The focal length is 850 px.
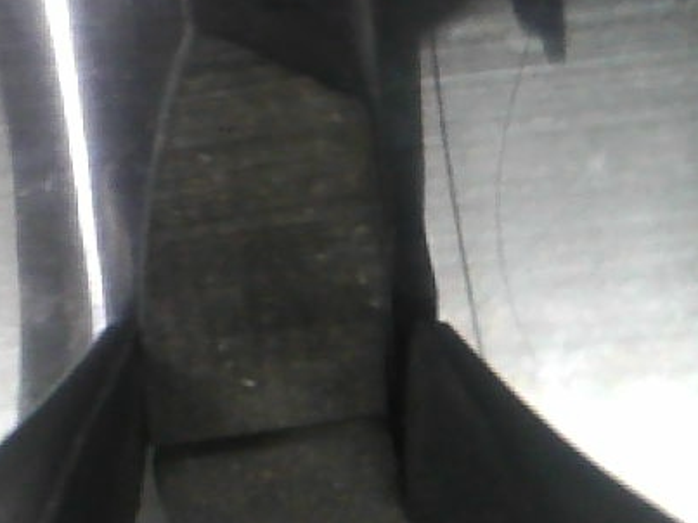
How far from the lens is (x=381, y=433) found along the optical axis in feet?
0.376

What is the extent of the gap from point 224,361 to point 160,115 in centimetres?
3.6

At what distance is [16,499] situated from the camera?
7.2 centimetres

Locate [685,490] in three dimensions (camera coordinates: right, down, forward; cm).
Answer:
(5.6, 3.8, 15.5)

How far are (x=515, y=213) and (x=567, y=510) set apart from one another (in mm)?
64

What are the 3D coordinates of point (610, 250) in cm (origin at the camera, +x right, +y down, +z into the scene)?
(4.0, -0.2, 13.7)

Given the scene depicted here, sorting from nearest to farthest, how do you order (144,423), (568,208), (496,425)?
1. (496,425)
2. (144,423)
3. (568,208)

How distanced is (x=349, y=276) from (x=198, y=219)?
2.1cm

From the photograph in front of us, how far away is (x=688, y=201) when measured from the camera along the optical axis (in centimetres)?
13.5

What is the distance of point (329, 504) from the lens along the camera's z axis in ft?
0.379

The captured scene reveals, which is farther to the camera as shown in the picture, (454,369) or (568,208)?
(568,208)

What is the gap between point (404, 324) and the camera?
0.413 feet

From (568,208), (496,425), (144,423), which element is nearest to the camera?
(496,425)

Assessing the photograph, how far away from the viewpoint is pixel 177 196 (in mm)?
106

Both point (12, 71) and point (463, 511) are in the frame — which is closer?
point (463, 511)

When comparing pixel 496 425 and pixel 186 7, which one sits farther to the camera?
pixel 186 7

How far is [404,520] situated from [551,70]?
65 millimetres

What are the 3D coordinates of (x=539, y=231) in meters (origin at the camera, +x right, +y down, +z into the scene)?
(0.029, -0.005, 0.133)

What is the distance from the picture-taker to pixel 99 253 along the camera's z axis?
0.128 meters

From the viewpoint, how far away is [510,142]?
127 millimetres

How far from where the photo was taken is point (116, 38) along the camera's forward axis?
0.114 meters

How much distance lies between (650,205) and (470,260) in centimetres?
2.9
